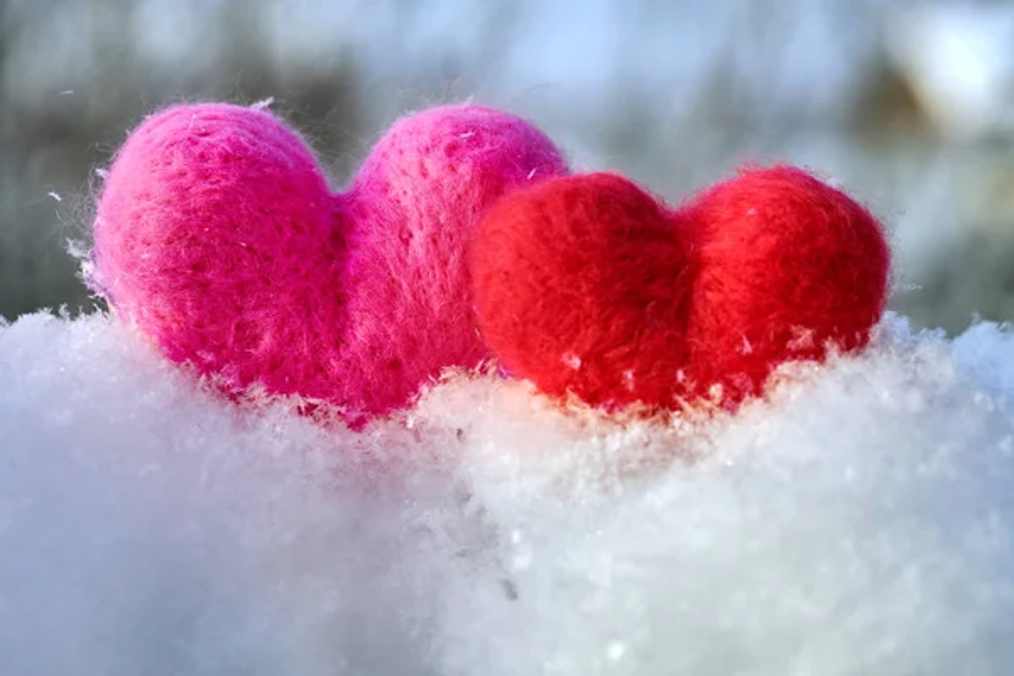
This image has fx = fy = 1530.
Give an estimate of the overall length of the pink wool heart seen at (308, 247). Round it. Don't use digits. five centimetres
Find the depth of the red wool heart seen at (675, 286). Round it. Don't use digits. thirteen centimetres
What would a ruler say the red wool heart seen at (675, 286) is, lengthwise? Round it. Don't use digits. four centimetres
